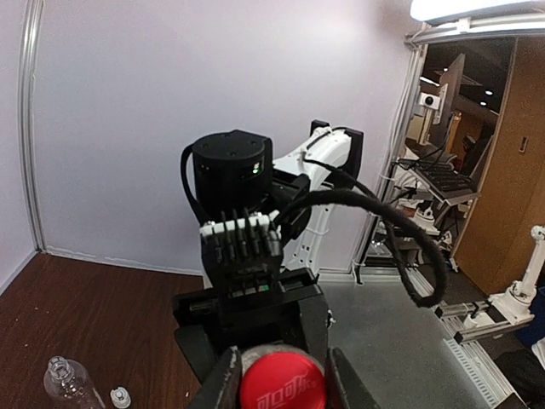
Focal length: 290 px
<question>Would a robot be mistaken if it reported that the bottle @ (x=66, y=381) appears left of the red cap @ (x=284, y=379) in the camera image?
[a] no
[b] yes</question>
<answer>[a] no</answer>
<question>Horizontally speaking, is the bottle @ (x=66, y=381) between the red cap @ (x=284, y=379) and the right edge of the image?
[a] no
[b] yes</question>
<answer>[a] no</answer>
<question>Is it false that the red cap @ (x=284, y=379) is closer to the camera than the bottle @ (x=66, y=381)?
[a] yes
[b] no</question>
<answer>[b] no</answer>
